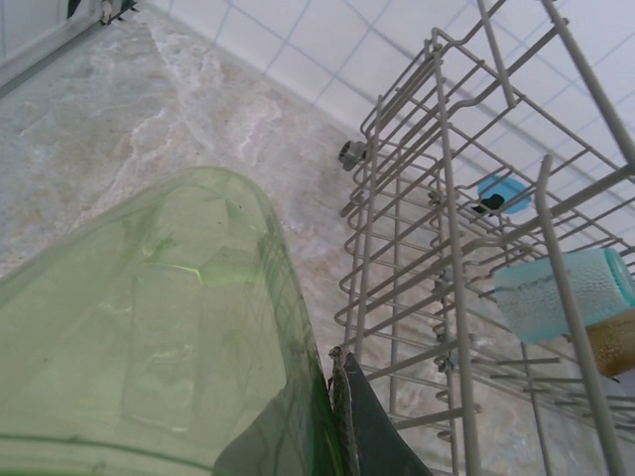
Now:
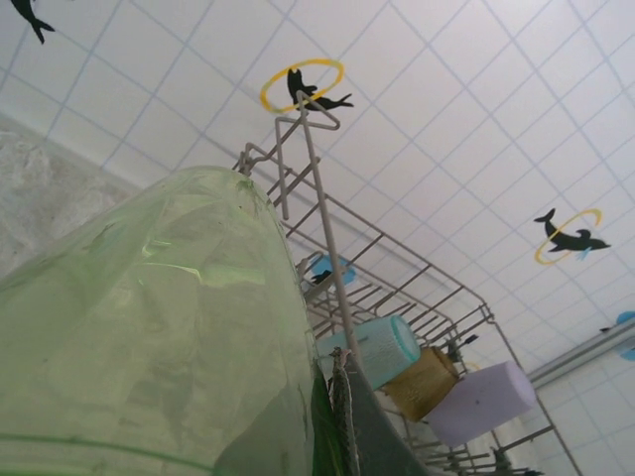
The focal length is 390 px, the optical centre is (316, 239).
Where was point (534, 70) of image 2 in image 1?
out of view
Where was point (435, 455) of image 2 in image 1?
[625, 419]
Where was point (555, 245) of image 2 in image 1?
out of view
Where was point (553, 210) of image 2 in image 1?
out of view
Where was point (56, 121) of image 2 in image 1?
[223, 23]
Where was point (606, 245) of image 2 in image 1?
out of view
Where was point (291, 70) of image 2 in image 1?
out of view
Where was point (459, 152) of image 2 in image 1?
out of view
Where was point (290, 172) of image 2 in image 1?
[473, 69]
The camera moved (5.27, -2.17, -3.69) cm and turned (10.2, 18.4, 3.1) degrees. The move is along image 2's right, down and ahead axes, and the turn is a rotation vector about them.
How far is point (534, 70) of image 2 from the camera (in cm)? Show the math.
In image 1: out of view, so can't triangulate
Depth by eye ≈ 49.7 cm
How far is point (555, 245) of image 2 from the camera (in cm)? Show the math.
In image 1: out of view, so can't triangulate
Depth by eye ≈ 69.0 cm
